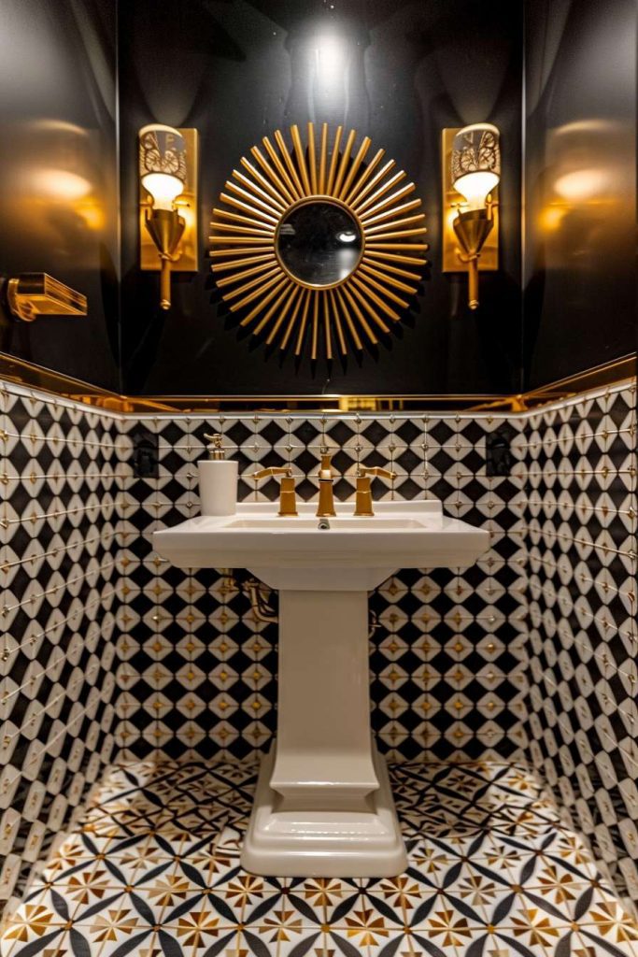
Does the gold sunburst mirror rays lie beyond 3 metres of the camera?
no
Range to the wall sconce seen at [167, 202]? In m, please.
1.63 metres
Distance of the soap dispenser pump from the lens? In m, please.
1.54 metres
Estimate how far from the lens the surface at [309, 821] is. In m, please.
1.30 metres
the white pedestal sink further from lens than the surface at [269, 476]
no
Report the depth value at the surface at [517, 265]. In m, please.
1.66 metres
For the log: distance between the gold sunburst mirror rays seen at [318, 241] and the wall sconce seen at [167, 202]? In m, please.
0.37 metres
